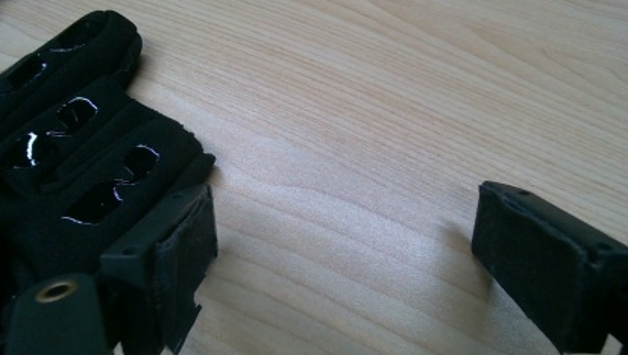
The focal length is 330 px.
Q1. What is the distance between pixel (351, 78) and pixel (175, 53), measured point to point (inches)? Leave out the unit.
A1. 3.1

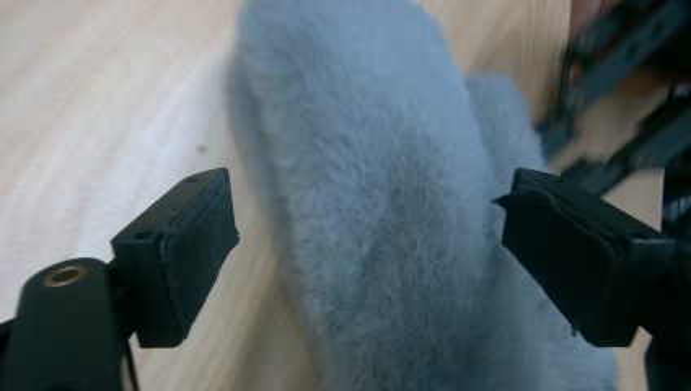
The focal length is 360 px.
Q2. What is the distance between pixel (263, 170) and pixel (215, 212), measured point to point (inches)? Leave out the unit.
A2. 2.5

